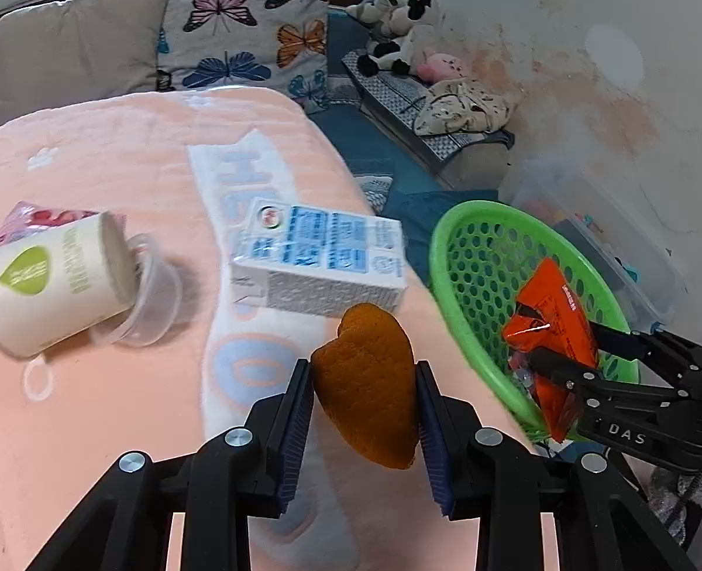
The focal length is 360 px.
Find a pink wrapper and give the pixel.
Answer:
(27, 219)

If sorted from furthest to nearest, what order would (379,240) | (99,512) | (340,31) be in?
(340,31) > (379,240) > (99,512)

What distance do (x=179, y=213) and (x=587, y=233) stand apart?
24.90 inches

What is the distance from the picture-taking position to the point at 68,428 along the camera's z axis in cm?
14.2

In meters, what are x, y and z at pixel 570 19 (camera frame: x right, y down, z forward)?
(0.604, -0.736, 0.649)

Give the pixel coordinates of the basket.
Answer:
[454,245]

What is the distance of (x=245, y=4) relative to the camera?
79.5cm

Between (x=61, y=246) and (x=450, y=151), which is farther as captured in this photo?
(x=450, y=151)

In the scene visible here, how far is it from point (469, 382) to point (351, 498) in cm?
11.2

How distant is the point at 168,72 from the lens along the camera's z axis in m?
0.811

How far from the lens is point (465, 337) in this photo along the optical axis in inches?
9.42

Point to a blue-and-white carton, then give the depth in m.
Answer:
(320, 257), 0.216 m

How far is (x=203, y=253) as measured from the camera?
24.8 cm

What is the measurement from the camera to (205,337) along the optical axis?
0.207 m

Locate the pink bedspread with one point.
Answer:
(68, 468)

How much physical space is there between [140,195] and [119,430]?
0.657ft

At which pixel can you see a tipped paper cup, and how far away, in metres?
(51, 280), 0.123 metres

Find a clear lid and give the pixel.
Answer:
(156,292)

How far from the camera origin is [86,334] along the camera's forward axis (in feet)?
0.592

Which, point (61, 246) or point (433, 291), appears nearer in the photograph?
point (61, 246)

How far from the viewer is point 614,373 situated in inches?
12.10

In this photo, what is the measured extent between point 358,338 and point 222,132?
0.343 m

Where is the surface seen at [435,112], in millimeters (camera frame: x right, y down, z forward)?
(233, -480, 899)
